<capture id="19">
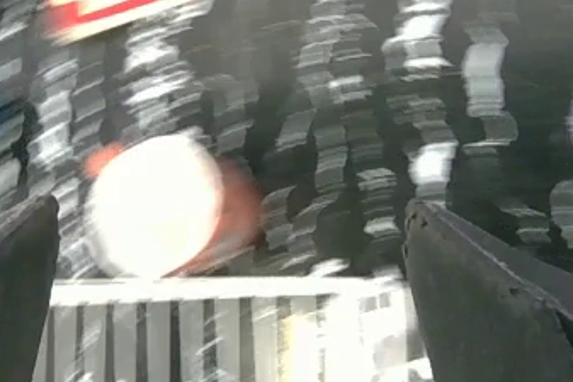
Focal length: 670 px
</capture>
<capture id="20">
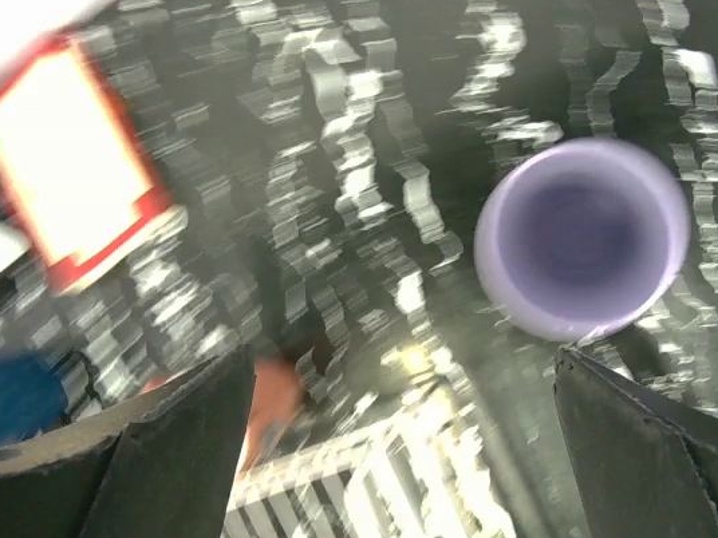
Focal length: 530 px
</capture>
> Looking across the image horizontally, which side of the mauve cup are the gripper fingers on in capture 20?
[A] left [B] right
A
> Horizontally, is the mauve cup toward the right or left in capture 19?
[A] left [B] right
A
